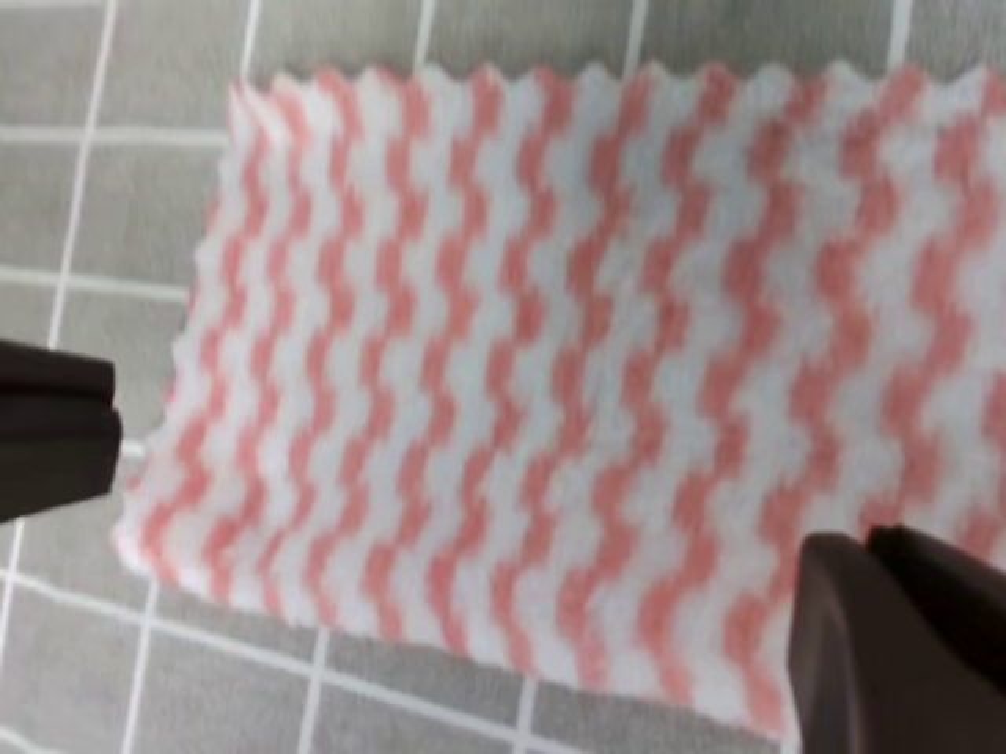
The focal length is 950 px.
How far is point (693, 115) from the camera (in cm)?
18.0
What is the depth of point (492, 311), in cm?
19.1
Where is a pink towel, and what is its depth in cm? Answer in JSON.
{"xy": [543, 349], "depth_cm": 18.5}
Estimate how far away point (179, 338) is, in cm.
22.6
